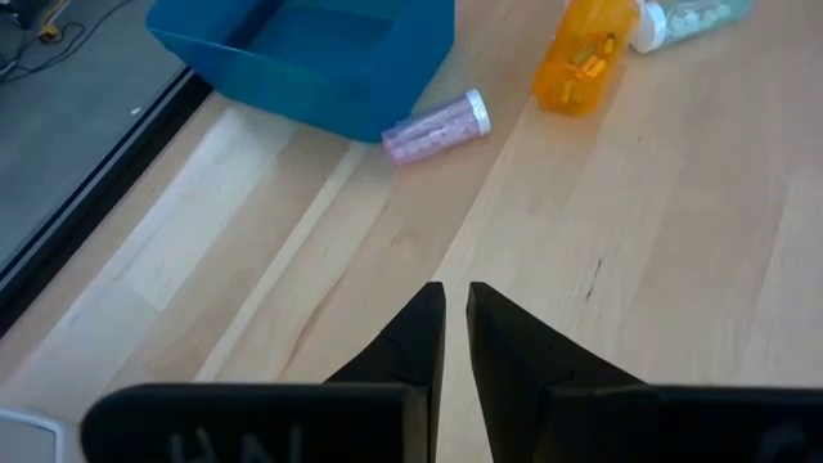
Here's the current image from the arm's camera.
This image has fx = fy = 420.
> Turn the photo upside down with a half-turn. Is the purple vial at <436, 125> then to the right or left of the teal vial at <682, 19>?
right
> Would moving the gripper rightward in the image take it from the purple vial at <436, 125> toward the teal vial at <682, 19>?
yes
> Pushing a blind up over this picture from the bottom, which disappears first: the teal vial at <682, 19> or the purple vial at <436, 125>?
the purple vial
